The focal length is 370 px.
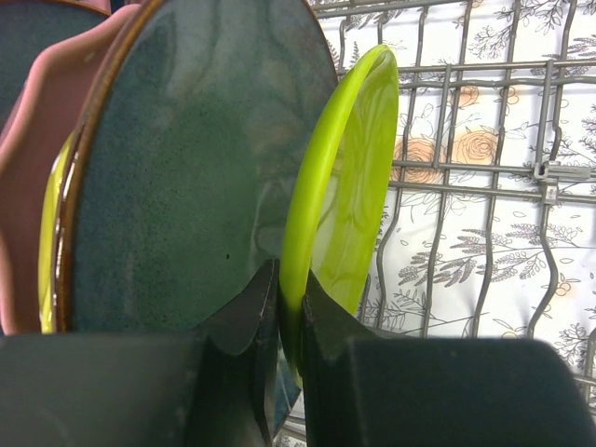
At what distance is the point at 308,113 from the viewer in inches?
7.12

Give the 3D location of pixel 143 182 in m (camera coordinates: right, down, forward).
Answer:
(-0.039, -0.012, 0.097)

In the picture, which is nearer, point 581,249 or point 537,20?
point 581,249

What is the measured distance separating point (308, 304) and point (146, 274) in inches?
1.88

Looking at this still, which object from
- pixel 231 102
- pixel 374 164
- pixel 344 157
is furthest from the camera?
pixel 374 164

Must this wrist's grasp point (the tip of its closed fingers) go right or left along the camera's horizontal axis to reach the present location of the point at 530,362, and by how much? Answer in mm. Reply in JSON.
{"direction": "right", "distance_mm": 23}

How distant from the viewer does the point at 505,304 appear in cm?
22.3

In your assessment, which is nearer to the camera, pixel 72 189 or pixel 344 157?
pixel 72 189

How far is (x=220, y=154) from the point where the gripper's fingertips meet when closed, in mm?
53

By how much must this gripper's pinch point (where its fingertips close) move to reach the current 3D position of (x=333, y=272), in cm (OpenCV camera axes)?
(2.4, 0.6, 4.4)

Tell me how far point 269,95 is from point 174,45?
58mm

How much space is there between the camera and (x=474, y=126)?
0.243m

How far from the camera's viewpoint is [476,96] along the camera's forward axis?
0.245m

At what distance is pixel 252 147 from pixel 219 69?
0.039 m

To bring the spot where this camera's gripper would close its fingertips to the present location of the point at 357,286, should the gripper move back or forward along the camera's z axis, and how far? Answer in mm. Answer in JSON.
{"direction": "forward", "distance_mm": 62}

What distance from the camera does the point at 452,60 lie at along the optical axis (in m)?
0.254

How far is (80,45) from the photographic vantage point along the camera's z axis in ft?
0.439

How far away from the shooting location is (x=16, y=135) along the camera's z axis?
4.65 inches

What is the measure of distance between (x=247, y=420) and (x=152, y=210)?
0.063 m

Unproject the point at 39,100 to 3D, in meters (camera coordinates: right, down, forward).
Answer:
(-0.085, -0.043, 0.122)

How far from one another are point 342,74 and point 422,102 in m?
0.066

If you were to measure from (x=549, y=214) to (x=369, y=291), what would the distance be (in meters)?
0.121

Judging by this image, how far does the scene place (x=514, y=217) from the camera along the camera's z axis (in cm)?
22.7

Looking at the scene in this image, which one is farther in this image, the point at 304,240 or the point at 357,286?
the point at 357,286

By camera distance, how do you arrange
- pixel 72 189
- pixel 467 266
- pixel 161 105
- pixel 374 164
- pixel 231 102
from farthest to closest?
1. pixel 467 266
2. pixel 374 164
3. pixel 231 102
4. pixel 161 105
5. pixel 72 189

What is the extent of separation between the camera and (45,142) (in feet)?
0.407

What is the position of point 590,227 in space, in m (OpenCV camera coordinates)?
(0.176, 0.000, 0.212)
